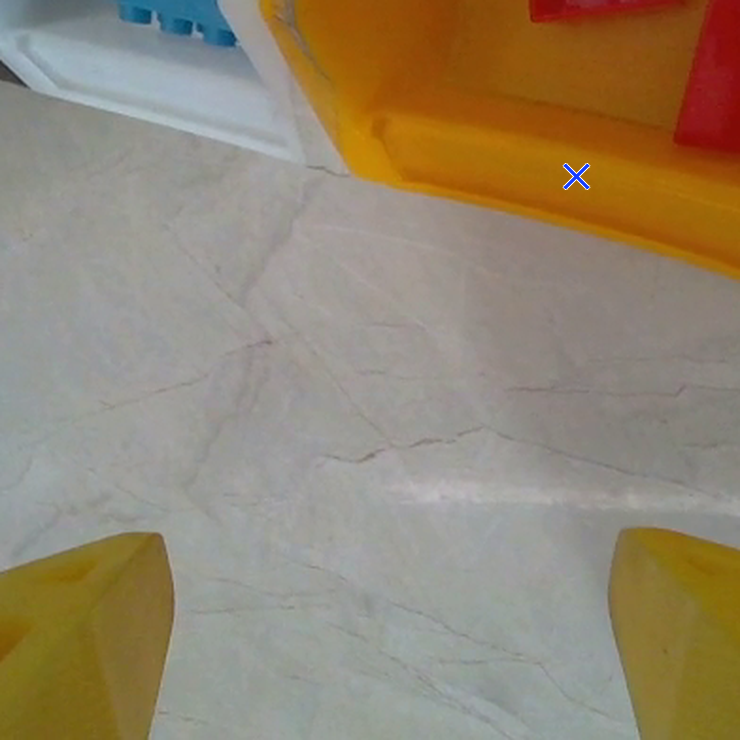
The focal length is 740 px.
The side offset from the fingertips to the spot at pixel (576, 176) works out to 1.6 inches right.
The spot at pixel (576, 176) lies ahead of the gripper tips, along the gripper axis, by 3.3 inches.
